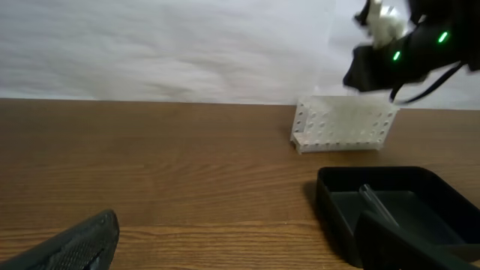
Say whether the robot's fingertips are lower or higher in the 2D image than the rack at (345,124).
The robot's fingertips are lower in the 2D image.
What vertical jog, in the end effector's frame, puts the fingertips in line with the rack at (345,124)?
The gripper should go 10.5 cm down.
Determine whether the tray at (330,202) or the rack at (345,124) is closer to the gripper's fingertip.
That would be the tray.
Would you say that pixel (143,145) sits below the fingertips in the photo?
No.
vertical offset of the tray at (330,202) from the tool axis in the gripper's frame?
It's 14.0 cm down in the gripper's frame.
